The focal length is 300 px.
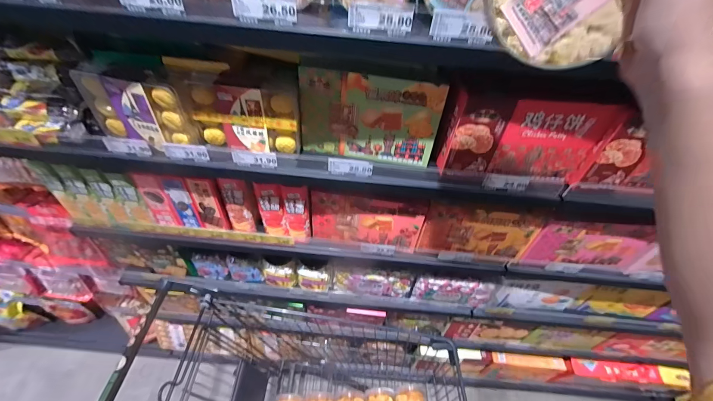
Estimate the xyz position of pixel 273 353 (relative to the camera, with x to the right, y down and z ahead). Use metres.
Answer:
(-0.326, 0.597, 1.188)

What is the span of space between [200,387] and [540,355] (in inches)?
59.25

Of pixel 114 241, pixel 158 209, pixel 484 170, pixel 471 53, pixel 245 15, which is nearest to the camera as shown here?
pixel 245 15

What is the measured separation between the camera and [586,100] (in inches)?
20.64

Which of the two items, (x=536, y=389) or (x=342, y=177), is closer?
(x=342, y=177)

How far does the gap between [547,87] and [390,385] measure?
1.035 metres

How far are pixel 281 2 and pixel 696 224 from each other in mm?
522

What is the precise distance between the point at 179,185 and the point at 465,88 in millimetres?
656

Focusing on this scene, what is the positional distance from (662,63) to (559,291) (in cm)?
93.6

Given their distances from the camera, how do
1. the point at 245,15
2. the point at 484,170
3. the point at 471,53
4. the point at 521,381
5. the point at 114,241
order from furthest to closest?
the point at 521,381 > the point at 114,241 > the point at 484,170 > the point at 471,53 > the point at 245,15

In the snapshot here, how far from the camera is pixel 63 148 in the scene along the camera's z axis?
65.1 cm

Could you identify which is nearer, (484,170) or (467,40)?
(467,40)

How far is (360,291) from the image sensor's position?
3.322 ft

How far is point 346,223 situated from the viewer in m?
0.790

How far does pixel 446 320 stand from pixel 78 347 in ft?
5.870

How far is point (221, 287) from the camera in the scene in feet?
3.175

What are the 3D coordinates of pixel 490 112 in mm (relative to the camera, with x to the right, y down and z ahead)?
(241, -159, 546)

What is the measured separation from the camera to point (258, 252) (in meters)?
0.927

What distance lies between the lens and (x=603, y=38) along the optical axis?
0.273 meters

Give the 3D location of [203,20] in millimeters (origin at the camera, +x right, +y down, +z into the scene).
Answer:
(-228, -268, 451)

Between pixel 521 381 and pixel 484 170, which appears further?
pixel 521 381

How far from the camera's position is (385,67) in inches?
26.02

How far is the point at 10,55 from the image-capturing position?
23.56 inches
